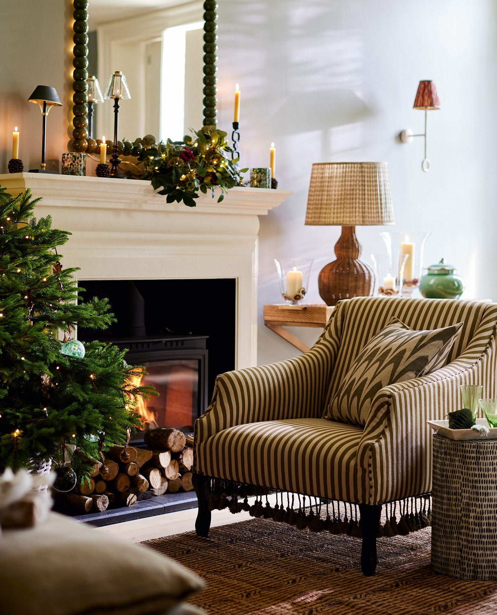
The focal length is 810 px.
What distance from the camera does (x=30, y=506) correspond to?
1004 millimetres

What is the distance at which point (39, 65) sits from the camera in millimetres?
3332

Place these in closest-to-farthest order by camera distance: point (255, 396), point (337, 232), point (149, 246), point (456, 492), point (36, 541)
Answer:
point (36, 541) < point (456, 492) < point (255, 396) < point (149, 246) < point (337, 232)

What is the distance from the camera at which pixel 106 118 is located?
355cm

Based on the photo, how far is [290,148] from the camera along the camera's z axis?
4277mm

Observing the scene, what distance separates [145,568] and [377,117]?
412cm

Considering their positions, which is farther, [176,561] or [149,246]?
[149,246]

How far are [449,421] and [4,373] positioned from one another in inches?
54.2

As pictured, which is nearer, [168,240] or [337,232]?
[168,240]

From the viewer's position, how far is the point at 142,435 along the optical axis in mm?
3623

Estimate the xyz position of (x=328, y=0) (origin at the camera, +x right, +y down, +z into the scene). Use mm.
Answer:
(439, -1684, 4473)

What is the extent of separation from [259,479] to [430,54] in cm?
341

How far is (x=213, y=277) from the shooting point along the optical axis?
381 cm

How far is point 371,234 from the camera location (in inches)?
185

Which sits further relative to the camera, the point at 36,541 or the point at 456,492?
the point at 456,492

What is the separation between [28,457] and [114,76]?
5.69 ft

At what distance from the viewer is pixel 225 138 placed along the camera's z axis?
394 centimetres

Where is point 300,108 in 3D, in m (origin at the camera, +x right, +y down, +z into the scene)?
(0.28, -1.06, 4.33)

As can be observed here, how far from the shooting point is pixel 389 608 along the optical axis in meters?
2.23

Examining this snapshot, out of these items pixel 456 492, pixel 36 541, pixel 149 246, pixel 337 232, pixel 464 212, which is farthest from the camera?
pixel 464 212

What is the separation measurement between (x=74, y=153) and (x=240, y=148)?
1029 millimetres

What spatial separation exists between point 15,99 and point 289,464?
6.11 feet

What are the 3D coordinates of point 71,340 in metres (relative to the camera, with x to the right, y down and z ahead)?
(-0.59, 0.11, 2.69)
